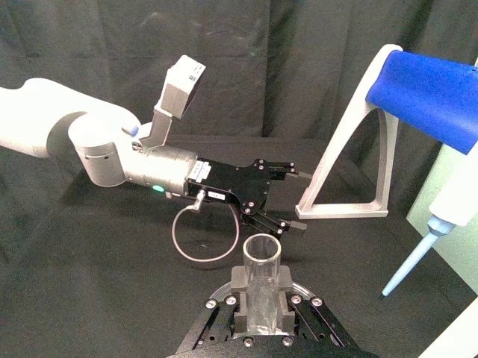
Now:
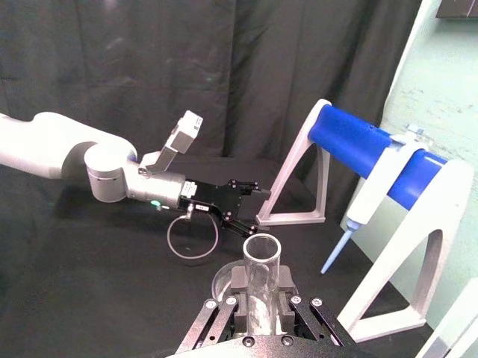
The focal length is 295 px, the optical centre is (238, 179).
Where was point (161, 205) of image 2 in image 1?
[168, 191]
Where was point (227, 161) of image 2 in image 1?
[266, 141]
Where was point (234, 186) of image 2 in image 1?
[261, 168]
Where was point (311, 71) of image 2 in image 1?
[373, 24]
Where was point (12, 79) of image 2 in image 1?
[35, 56]
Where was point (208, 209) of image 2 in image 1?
[224, 197]
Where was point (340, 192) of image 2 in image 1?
[407, 178]
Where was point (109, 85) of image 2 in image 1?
[132, 57]
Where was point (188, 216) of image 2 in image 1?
[196, 206]
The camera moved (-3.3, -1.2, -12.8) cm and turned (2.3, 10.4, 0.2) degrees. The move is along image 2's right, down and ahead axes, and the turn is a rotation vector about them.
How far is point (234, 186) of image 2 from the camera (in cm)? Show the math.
Same point in image 1: (261, 168)
Lens distortion: small
With the camera's turn undone = (261, 168) rotated by (-2.3, -10.4, -0.2) degrees = (207, 180)
Parallax in x = 207 − 234 = -27 px
Pixels from centre = 207 − 238 = -31 px
Depth = (focal length × move right − pixels from centre × move ahead) / parallax = (295 × (-3.3) − (-31) × (-12.8)) / (-27) = (-973.5 − 396.8) / (-27) = -1370.3 / (-27) = 50.8 cm
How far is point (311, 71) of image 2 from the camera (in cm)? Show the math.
Same point in image 1: (373, 24)
Lens distortion: small
With the camera's turn undone = (373, 24) rotated by (-2.3, -10.4, -0.2) degrees = (310, 47)
Parallax in y = 47 − 71 = -24 px
Pixels from centre = 47 − 179 = -132 px
Depth = (focal length × move down − pixels from centre × move ahead) / parallax = (295 × (-1.2) − (-132) × (-12.8)) / (-24) = (-354 − 1689.6) / (-24) = -2043.6 / (-24) = 85.1 cm
